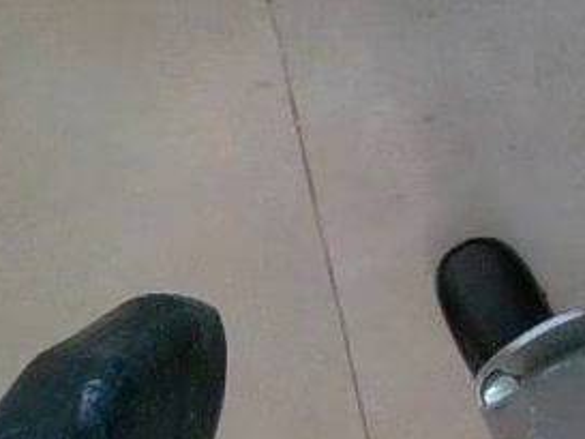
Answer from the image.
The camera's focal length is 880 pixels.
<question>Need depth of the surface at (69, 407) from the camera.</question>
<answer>2.8 inches.</answer>
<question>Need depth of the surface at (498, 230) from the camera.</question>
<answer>24.2 inches.</answer>
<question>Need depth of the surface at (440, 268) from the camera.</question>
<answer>24.4 inches.</answer>
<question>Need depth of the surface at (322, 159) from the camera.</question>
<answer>25.0 inches.</answer>
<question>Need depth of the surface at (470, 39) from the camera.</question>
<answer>24.1 inches.</answer>
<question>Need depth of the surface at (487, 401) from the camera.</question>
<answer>12.7 inches.</answer>
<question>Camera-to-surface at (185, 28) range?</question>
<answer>25.5 inches.</answer>
